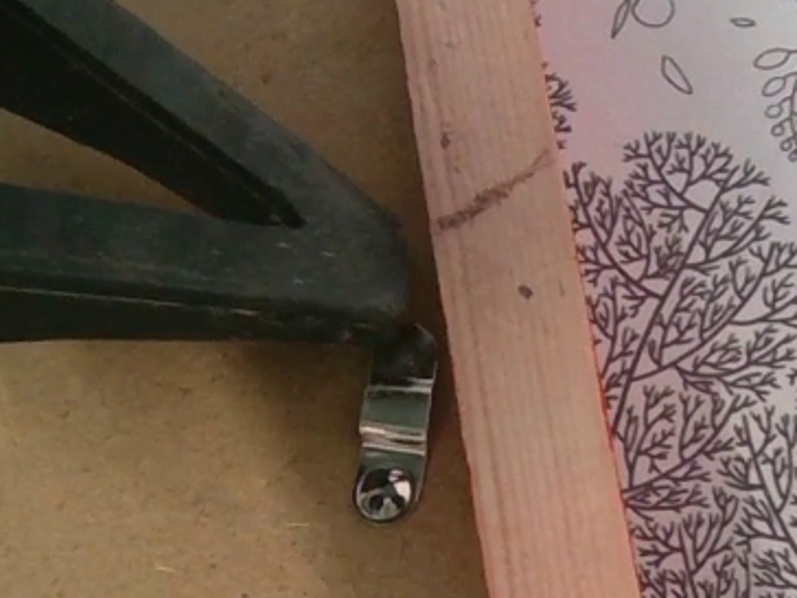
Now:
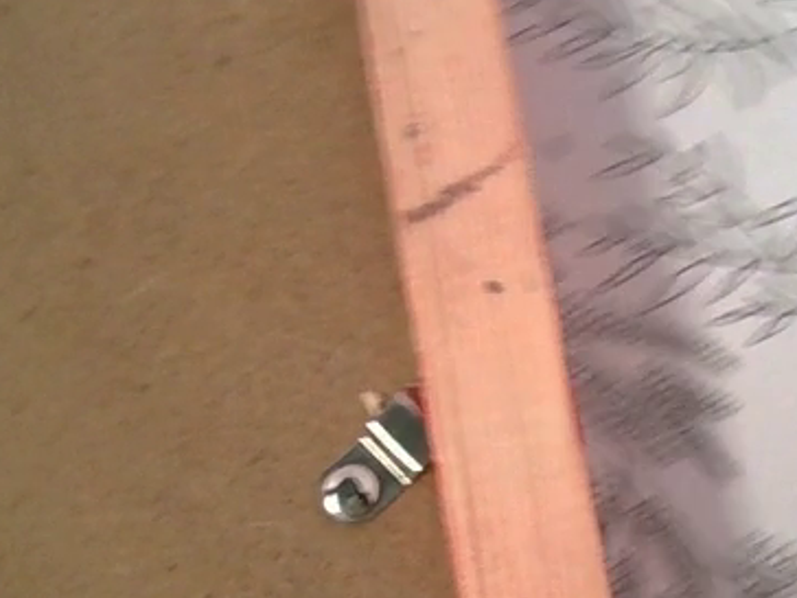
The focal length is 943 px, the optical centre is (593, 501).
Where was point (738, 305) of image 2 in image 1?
out of view
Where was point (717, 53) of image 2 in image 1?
out of view
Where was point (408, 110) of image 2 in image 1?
moved
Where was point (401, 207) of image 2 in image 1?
moved
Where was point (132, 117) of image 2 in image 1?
out of view
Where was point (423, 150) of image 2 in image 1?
moved
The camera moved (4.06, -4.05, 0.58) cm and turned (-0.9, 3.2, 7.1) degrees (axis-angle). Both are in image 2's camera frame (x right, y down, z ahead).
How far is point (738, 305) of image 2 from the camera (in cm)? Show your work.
Match in image 1: out of view, so can't triangulate
Estimated depth ≈ 11.9 cm
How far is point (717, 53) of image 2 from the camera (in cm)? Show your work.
Match in image 1: out of view, so can't triangulate
Estimated depth ≈ 12.5 cm
